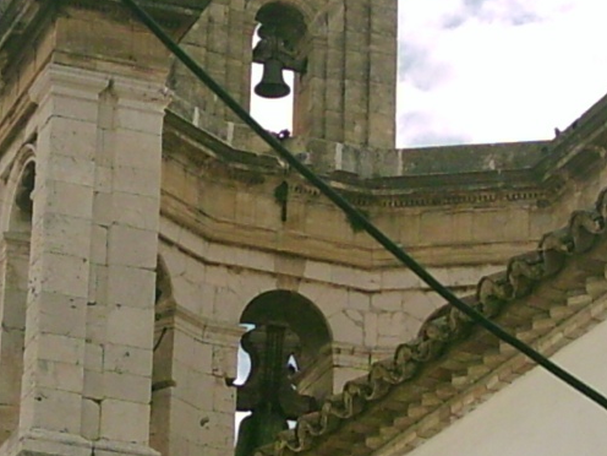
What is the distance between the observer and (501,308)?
1167 centimetres

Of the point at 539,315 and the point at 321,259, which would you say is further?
the point at 321,259

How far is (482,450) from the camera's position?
39.5ft

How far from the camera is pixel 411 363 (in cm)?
1230

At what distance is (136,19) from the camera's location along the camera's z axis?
17.7m

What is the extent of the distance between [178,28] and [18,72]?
3.95ft

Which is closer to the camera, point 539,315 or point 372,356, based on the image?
point 539,315

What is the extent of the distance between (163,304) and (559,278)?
24.5 ft

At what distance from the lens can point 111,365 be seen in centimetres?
1720

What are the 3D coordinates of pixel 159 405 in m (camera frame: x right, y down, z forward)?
(-0.91, 1.12, 18.36)

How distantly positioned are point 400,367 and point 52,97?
586 cm

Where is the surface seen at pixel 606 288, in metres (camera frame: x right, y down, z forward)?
(1.17, 0.23, 11.27)

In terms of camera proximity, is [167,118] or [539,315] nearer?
[539,315]

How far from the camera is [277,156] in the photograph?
62.1ft

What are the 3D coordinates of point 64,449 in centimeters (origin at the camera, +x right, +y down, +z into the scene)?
(-139, 128, 1689)

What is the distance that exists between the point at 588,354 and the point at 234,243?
7910 millimetres

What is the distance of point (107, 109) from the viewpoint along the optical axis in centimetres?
1782

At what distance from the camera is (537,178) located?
1925 cm

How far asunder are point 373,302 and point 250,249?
946 millimetres

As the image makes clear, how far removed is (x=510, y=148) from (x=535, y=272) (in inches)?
321

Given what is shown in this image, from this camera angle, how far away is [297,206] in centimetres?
1934
